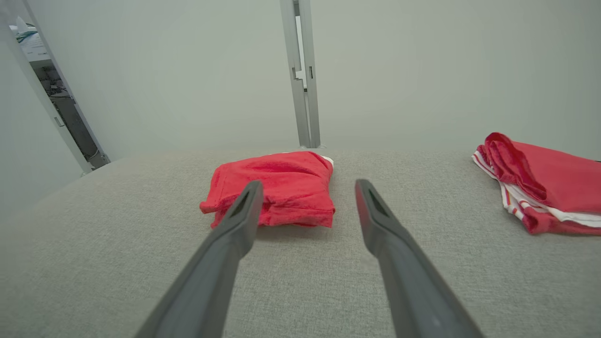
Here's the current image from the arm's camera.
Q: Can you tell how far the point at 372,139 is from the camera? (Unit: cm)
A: 77.2cm
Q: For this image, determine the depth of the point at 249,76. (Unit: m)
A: 0.766m
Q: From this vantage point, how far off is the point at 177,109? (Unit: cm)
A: 89.8cm
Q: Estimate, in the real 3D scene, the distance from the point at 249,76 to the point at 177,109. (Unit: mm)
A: 347mm
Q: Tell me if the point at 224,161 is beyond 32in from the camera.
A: No
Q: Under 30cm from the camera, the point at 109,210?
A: No
